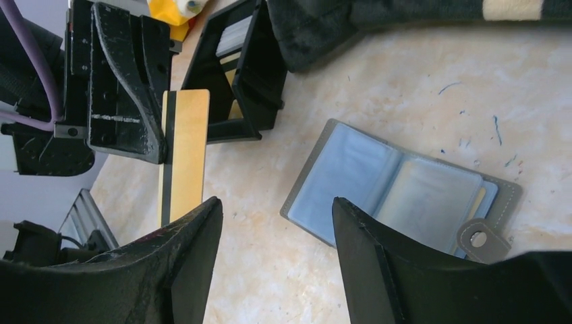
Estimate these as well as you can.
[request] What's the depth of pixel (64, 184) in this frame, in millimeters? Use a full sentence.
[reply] The camera sees pixel (64, 184) at a depth of 700 millimeters.
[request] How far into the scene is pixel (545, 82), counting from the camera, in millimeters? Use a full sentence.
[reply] The depth of pixel (545, 82) is 204 millimeters.
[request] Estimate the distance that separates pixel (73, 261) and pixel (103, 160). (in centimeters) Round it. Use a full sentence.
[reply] A string stretched from pixel (73, 261) to pixel (103, 160) would measure 33 centimeters.
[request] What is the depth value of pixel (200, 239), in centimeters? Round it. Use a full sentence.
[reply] Pixel (200, 239) sits 11 centimeters from the camera.
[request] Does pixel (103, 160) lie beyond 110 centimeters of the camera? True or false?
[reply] false
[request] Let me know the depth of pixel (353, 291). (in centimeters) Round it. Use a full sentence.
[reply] Pixel (353, 291) appears at a camera distance of 11 centimeters.
